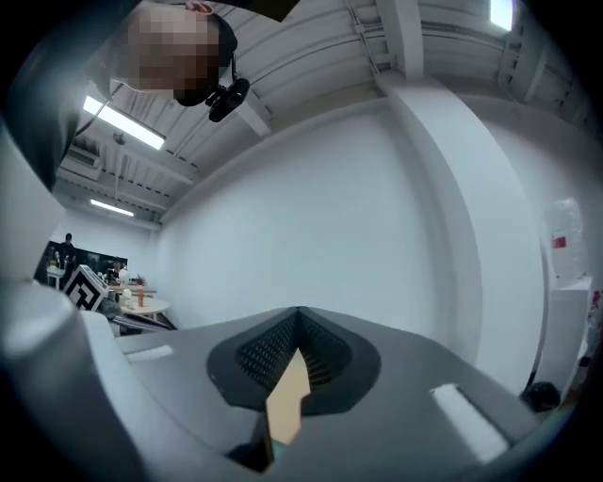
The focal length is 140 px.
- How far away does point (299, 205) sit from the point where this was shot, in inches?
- 45.6 inches.
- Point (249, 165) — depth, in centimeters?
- 162.0 centimeters.
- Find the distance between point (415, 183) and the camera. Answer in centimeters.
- 77.0 centimeters.
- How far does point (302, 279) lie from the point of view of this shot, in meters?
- 1.005 meters.
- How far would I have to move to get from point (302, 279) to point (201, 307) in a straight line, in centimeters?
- 162.1 centimeters.
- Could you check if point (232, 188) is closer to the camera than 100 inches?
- Yes.
